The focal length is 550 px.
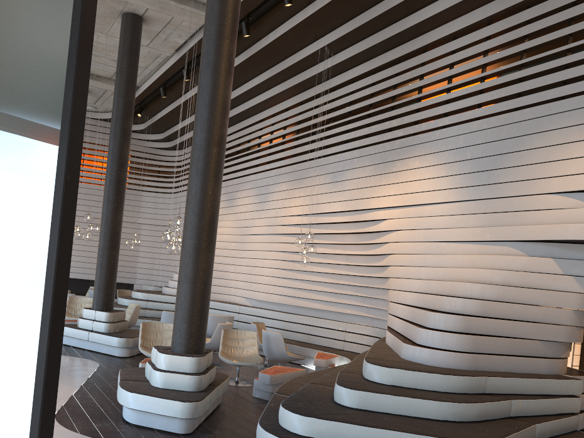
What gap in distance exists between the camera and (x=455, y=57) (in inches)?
317

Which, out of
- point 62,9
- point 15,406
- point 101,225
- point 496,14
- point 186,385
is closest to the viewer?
point 15,406

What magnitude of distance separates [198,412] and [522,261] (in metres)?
3.94

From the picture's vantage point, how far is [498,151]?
7.06 m

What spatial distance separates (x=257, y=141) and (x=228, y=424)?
8.48 m

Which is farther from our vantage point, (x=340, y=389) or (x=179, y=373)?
(x=179, y=373)

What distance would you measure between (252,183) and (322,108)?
2.81 meters

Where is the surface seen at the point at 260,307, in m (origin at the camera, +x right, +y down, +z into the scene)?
(-0.70, 1.94, 12.03)

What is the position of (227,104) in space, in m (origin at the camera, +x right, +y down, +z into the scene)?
(-0.71, -1.25, 6.20)

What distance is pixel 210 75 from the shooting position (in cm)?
613

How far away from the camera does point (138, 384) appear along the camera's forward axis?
564 cm

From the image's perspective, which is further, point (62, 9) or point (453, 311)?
point (453, 311)

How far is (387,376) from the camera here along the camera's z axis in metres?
5.07

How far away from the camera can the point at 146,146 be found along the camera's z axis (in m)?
18.3

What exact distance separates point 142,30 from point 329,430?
8975mm

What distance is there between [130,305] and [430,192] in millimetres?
6686

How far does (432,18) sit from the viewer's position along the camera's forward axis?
317 inches

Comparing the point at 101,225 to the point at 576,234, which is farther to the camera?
the point at 101,225

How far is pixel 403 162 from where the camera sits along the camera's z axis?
336 inches

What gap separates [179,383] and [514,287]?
12.3 feet

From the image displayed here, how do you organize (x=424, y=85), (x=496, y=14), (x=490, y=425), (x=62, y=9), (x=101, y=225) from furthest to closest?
(x=101, y=225) → (x=424, y=85) → (x=496, y=14) → (x=490, y=425) → (x=62, y=9)

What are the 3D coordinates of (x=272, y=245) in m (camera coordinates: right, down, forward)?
(-0.42, 0.56, 11.77)

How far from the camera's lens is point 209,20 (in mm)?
6222
